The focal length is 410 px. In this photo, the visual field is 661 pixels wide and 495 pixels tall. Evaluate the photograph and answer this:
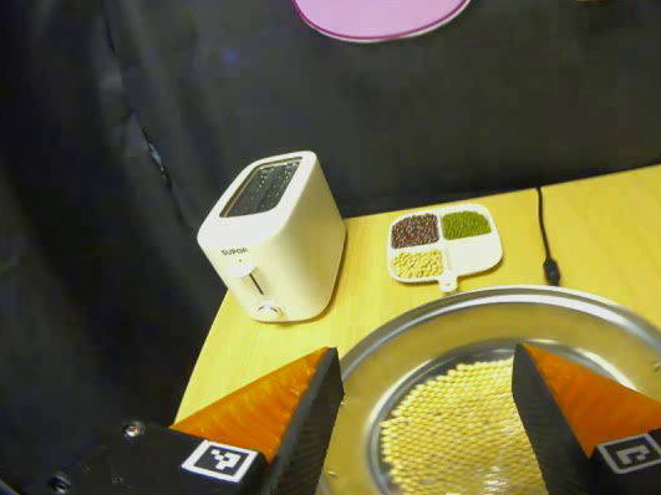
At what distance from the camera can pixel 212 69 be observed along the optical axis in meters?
0.518

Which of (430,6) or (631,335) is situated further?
(430,6)

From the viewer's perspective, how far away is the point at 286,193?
458mm

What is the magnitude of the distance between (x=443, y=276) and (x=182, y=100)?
19.25 inches

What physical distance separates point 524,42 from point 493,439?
0.502 meters

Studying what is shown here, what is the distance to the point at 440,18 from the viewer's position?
395 millimetres

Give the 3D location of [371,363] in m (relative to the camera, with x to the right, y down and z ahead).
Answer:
(0.028, 0.104, 0.298)

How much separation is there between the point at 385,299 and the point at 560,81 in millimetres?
405

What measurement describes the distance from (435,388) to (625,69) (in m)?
0.519

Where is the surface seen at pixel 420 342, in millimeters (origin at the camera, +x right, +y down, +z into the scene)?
(68, 89, 309)

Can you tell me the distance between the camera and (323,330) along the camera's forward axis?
481mm

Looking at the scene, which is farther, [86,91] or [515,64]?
[86,91]

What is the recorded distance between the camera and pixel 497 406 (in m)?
0.283

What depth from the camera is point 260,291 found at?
1.488 ft

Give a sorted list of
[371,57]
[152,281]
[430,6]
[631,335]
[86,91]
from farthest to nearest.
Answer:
[152,281] → [86,91] → [371,57] → [430,6] → [631,335]

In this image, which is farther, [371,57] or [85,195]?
[85,195]

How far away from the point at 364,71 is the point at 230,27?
20.8 centimetres

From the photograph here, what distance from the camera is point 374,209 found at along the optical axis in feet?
2.128

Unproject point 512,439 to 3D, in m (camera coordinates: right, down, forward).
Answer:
(0.127, 0.179, 0.255)

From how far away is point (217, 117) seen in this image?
57.4 cm

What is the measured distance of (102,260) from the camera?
23.38 inches

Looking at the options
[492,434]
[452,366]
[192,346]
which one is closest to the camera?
[492,434]

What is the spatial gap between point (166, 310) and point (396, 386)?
20.99 inches
